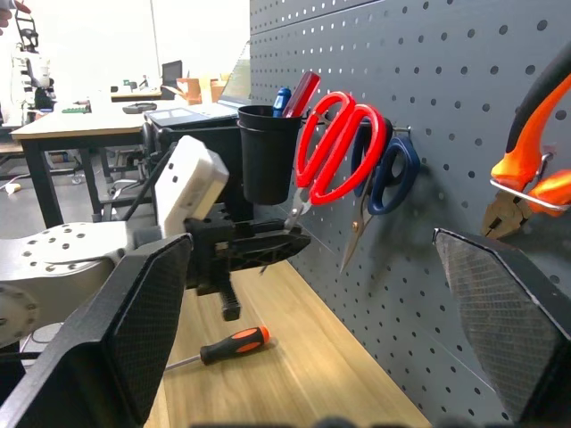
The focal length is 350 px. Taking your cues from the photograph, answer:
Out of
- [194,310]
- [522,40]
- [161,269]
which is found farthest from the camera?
[194,310]

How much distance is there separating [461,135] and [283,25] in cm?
35.0

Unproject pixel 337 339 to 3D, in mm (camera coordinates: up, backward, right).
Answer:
(-155, -439, 69)

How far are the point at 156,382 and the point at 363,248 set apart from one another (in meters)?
0.37

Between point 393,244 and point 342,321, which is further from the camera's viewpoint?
point 342,321

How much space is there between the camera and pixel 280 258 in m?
0.32

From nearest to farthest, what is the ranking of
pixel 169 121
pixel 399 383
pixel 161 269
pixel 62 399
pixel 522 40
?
1. pixel 62 399
2. pixel 161 269
3. pixel 522 40
4. pixel 399 383
5. pixel 169 121

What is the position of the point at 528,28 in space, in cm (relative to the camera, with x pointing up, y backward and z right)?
(11.5, -21.5, 15.2)

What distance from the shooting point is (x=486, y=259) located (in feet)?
0.26

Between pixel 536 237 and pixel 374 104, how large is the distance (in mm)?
197

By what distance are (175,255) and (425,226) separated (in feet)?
0.91

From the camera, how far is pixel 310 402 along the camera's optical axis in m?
0.36

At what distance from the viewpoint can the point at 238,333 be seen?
43.3cm

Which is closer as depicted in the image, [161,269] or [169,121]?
[161,269]

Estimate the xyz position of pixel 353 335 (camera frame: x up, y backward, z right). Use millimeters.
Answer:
(-158, -461, 94)

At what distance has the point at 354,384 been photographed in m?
0.38

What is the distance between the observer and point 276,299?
0.52 m

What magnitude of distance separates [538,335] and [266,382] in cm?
36.6

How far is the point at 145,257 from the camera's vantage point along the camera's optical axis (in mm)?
80

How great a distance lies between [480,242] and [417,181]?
0.805 feet

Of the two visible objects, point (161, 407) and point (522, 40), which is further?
point (161, 407)

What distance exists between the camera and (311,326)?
1.520ft

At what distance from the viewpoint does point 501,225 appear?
0.758 feet
